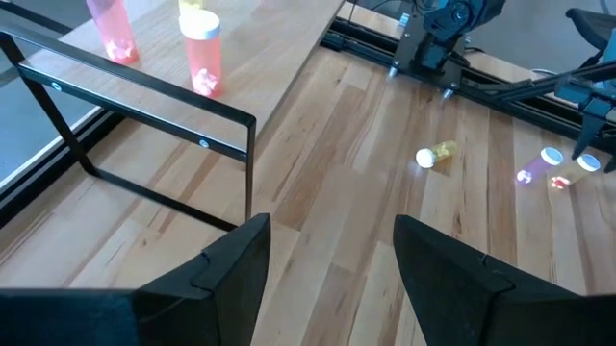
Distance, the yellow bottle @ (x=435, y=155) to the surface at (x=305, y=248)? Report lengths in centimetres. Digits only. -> 23.5
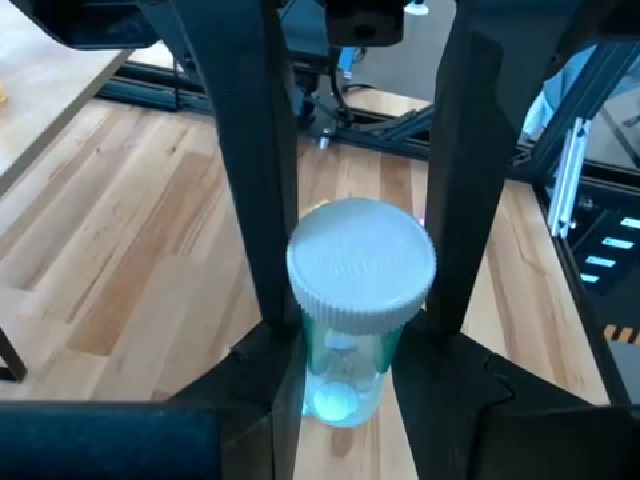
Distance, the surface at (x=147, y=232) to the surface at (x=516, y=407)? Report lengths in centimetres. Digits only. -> 44.0
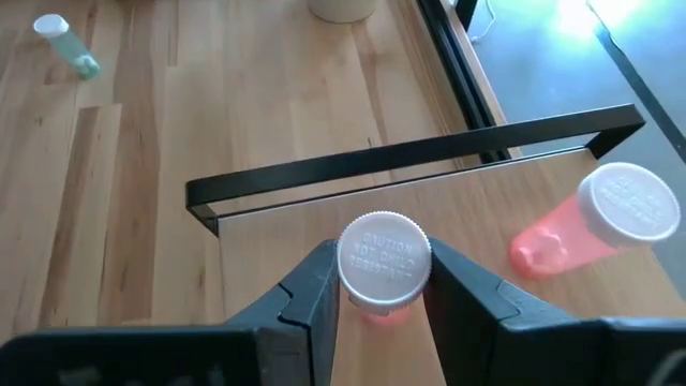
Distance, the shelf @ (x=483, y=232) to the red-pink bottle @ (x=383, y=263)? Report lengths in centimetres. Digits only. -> 9.2
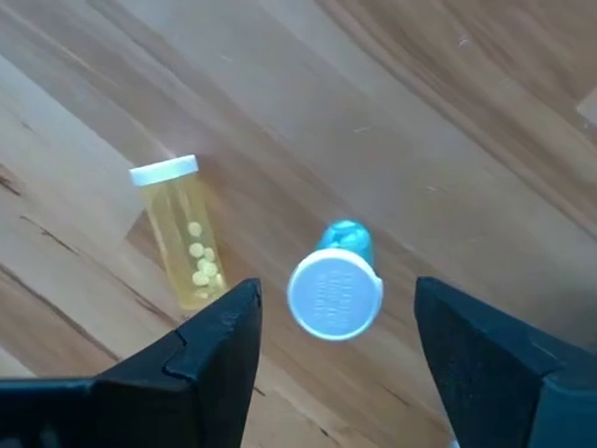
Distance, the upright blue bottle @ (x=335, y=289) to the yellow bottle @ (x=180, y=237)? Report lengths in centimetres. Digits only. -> 10.0
